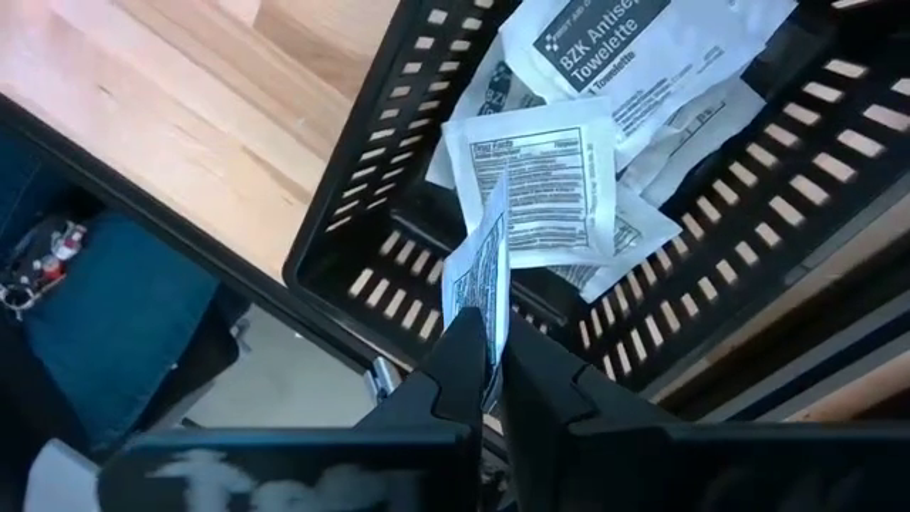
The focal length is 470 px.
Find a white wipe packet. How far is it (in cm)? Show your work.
Location: (545, 142)
Edges: (525, 110), (549, 265)
Size in the image = sqrt((549 - 525)**2 + (265 - 110)**2) = 157 px
Actual size ~ 5.2 cm
Depth = focal length * actual size / size in the image = 470 * 5.2 / 157 = 15.6 cm
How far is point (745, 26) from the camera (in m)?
0.13
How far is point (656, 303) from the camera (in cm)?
14.6
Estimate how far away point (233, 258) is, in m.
0.22
